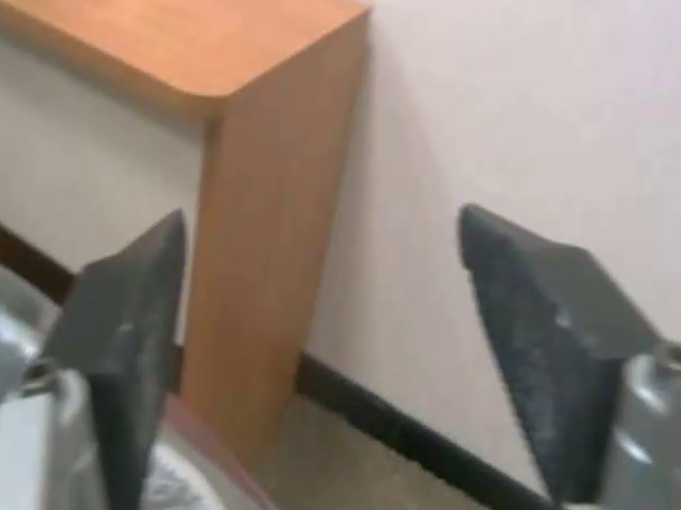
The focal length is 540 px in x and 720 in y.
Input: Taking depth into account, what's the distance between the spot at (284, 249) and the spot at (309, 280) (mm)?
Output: 148
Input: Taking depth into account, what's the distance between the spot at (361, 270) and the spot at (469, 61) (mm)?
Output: 242
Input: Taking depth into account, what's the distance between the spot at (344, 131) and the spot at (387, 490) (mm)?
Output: 370
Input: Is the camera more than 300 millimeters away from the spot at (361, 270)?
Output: Yes.
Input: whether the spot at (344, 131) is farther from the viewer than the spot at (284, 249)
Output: Yes.
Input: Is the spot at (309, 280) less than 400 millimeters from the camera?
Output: No.
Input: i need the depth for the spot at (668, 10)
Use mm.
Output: 528
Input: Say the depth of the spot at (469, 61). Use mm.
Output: 596
